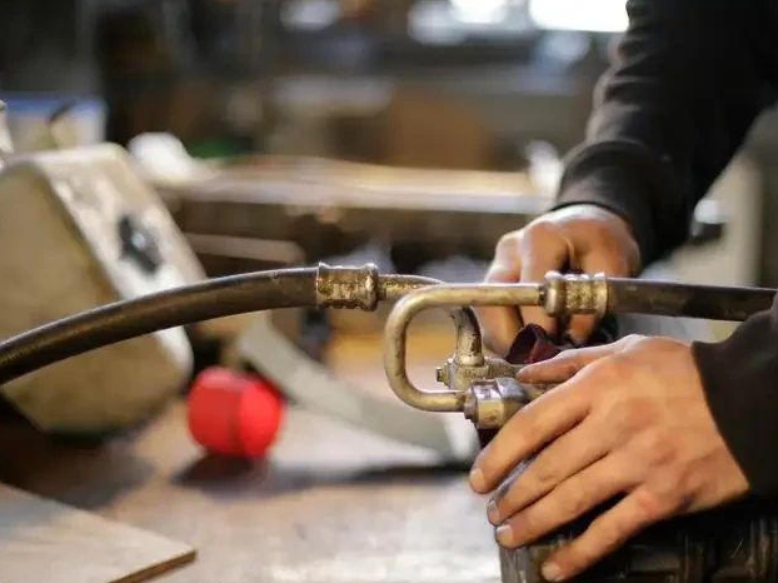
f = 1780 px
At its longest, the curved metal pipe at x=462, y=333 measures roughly 11.3 cm.
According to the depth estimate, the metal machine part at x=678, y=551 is 106.2 cm from the camera.
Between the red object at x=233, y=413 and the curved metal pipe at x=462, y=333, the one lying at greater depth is the red object.
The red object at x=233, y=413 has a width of 7.4 cm.
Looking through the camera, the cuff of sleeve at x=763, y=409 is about 100.1 cm away.
